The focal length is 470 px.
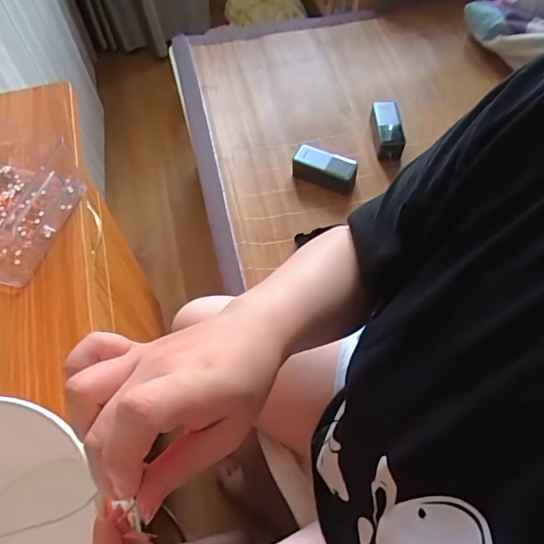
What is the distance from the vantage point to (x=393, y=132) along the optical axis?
998 millimetres

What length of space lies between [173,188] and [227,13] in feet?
3.305

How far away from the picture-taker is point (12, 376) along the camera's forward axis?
43.4cm

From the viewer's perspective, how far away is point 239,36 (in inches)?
48.60

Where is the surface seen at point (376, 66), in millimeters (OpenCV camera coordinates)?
(289, -568, 1289)

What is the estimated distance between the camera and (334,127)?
3.445 ft

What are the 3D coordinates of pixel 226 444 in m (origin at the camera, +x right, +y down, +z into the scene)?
(-0.024, 0.092, 0.250)

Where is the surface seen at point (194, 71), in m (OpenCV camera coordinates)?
(-0.181, -0.465, 1.081)

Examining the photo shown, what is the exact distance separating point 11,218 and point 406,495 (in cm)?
48.1

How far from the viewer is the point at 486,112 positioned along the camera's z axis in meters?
0.291

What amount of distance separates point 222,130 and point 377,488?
85.7cm

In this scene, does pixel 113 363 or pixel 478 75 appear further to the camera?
pixel 478 75

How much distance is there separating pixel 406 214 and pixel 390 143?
26.72 inches

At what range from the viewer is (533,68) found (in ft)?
0.917

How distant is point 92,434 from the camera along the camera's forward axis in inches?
8.51

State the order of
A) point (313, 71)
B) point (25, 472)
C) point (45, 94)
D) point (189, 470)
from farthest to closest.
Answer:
1. point (313, 71)
2. point (45, 94)
3. point (25, 472)
4. point (189, 470)

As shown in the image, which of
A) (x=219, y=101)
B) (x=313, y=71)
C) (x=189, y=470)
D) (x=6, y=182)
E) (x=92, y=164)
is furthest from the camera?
(x=92, y=164)

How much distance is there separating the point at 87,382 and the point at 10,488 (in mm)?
239

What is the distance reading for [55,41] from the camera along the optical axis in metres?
1.151

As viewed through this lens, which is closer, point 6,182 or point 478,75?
point 6,182

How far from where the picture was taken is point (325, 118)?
104.9cm

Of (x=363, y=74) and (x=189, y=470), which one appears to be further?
(x=363, y=74)

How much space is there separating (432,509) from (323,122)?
2.932ft
